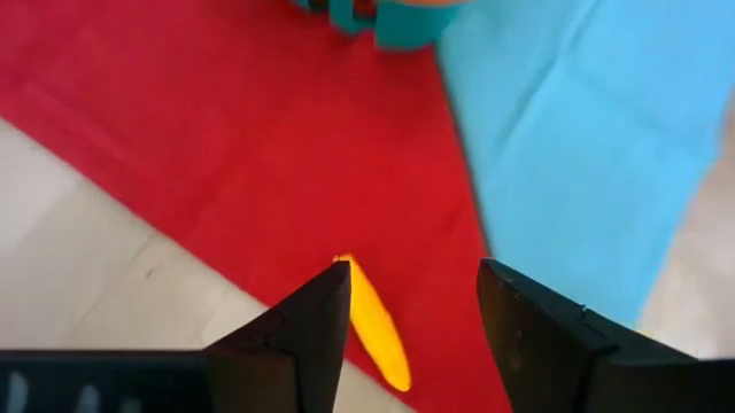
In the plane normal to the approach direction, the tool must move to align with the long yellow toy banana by 10 mm left and 53 mm down.
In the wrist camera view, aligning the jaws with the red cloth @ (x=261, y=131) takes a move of 69 mm left and 28 mm up.
